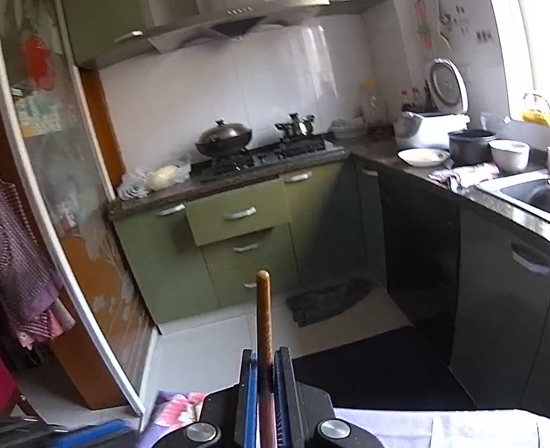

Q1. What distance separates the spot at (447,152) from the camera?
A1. 4.3 ft

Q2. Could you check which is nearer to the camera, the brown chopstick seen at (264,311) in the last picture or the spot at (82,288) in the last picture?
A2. The brown chopstick seen at (264,311) in the last picture

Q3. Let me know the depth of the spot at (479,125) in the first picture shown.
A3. 4.6 ft

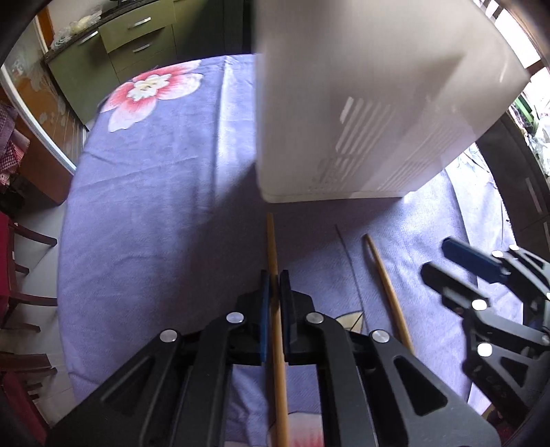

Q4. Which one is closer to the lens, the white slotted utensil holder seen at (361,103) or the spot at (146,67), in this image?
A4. The white slotted utensil holder seen at (361,103)

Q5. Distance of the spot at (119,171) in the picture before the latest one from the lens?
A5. 6.8 ft

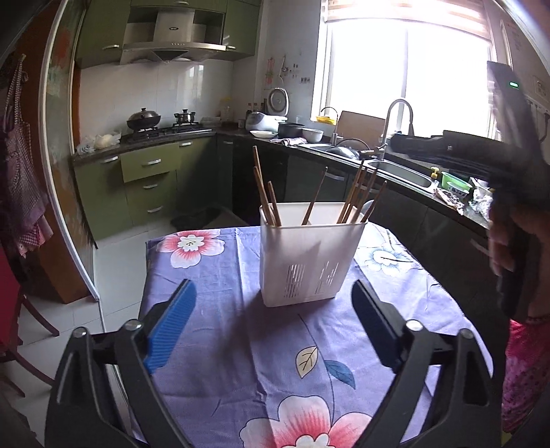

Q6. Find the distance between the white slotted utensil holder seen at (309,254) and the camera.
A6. 0.9 ft

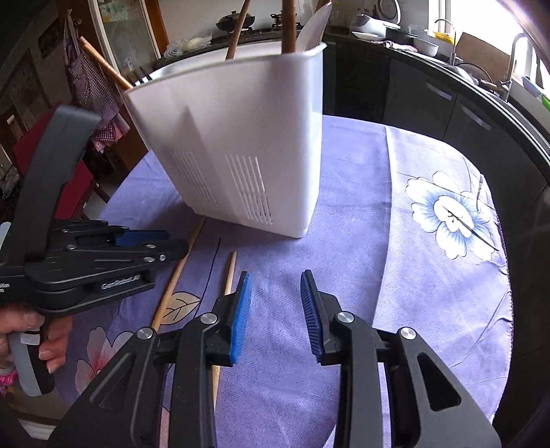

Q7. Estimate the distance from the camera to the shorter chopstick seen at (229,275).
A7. 0.6 ft

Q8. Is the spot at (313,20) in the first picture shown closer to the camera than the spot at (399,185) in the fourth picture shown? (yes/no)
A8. No

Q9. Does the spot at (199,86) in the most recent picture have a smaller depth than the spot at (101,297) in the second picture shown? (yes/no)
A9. Yes

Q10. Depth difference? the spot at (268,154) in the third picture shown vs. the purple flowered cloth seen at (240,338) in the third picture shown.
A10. 3.4 ft

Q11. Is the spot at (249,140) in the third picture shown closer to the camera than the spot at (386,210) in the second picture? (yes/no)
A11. No

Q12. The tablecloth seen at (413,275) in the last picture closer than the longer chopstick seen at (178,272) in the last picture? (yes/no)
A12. Yes

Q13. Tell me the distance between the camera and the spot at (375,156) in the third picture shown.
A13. 3.9 ft

